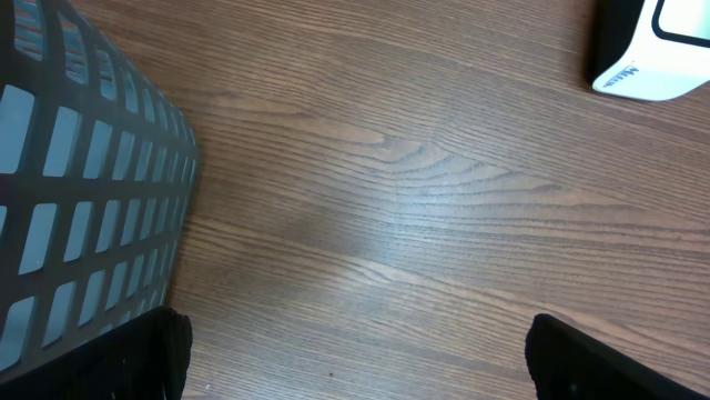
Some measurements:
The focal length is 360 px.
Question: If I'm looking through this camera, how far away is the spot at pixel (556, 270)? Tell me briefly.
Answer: Approximately 0.364 meters.

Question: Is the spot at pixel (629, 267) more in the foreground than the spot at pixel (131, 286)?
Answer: No.

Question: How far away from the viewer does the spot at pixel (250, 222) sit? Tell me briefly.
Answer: Roughly 0.346 meters.

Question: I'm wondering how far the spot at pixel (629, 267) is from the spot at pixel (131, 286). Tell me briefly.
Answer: Roughly 0.447 meters.

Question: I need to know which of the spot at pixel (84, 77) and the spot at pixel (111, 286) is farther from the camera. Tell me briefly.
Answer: The spot at pixel (111, 286).

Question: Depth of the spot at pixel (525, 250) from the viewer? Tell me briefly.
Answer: Roughly 0.362 meters.

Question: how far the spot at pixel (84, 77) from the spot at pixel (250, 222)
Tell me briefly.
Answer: Around 0.216 meters.

